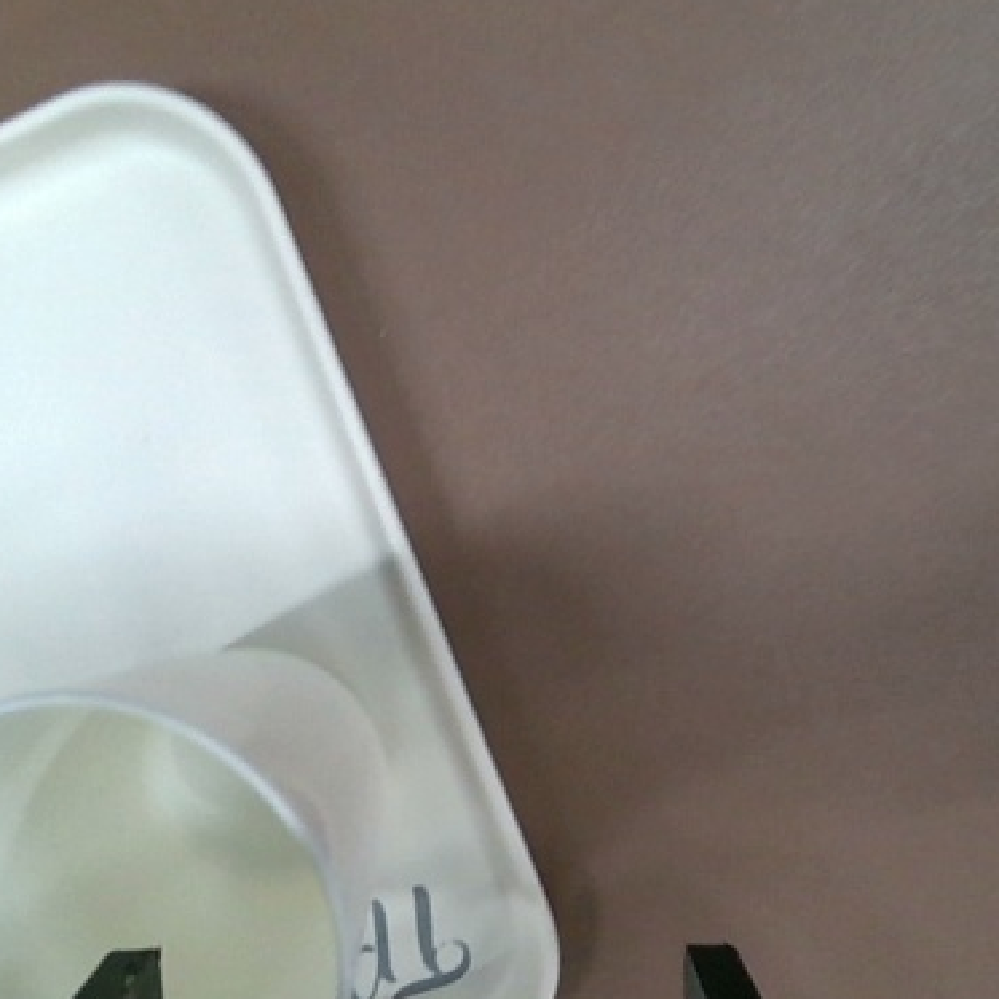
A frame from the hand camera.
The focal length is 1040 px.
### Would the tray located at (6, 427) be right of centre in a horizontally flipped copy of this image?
Yes

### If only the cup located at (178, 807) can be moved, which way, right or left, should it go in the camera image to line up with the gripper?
Right

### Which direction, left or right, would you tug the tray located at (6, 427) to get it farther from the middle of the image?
Left

